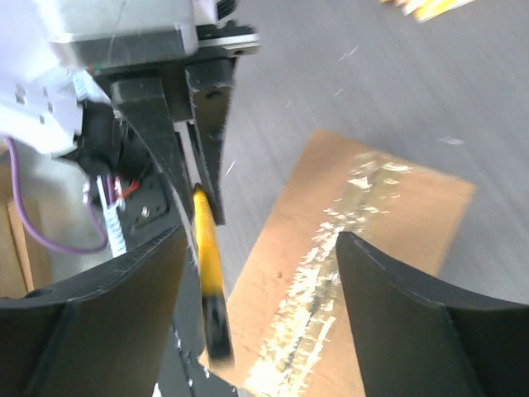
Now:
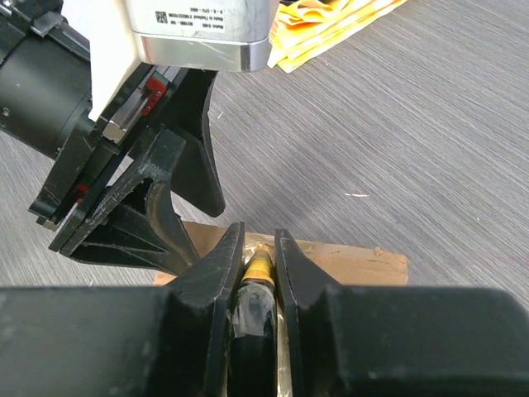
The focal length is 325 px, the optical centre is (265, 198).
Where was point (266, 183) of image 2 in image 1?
[378, 116]
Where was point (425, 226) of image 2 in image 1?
[502, 178]
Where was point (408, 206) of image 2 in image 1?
[493, 159]
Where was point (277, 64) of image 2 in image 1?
[415, 11]
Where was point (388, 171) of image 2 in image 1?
[487, 127]
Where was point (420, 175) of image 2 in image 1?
[514, 136]
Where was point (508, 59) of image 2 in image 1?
out of view
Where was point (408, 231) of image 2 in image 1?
[486, 179]
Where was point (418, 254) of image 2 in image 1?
[487, 198]
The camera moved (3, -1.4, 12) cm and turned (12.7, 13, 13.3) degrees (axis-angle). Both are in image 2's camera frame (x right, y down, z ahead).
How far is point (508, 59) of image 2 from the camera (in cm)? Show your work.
Same point in image 1: out of view, so can't triangulate
Depth ≈ 35.8 cm
